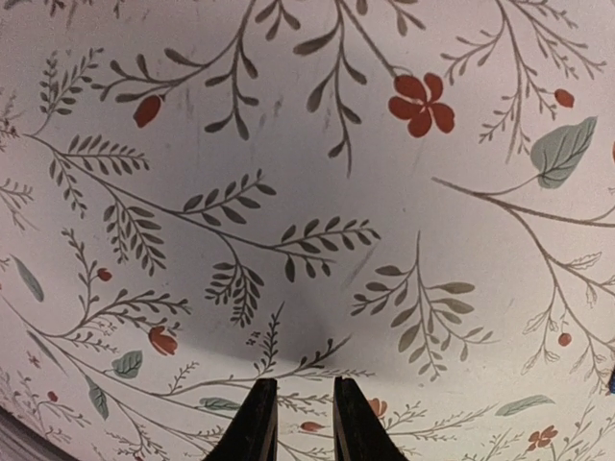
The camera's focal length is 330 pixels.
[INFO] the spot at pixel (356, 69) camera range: 8.0 cm
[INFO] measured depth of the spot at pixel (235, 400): 11.2 cm
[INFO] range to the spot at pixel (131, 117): 8.8 cm
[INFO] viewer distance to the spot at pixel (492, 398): 10.2 cm
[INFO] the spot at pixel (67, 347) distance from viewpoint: 11.7 cm
